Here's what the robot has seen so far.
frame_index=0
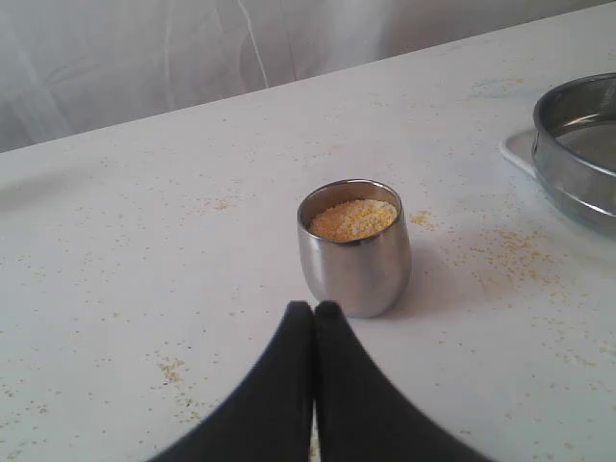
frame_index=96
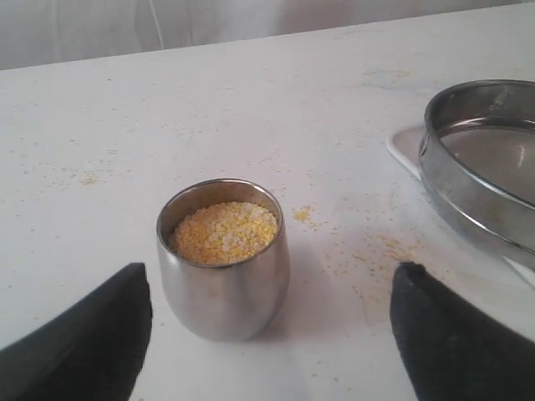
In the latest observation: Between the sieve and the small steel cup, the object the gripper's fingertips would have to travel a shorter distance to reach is the small steel cup.
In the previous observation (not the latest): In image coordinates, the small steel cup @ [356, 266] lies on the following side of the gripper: right.
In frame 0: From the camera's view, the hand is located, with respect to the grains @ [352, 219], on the left.
